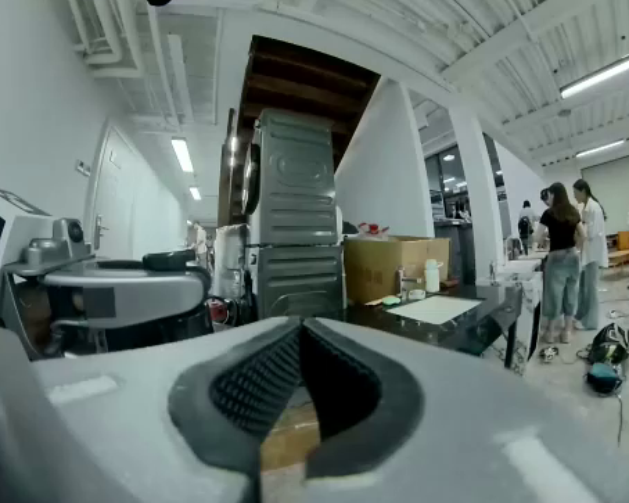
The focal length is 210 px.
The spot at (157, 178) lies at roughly 2.83 m from the camera.
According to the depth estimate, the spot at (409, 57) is 1.31 m from the camera.
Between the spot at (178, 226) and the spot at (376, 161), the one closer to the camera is the spot at (376, 161).
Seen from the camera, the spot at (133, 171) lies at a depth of 1.99 m.
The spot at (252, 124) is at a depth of 1.80 m.
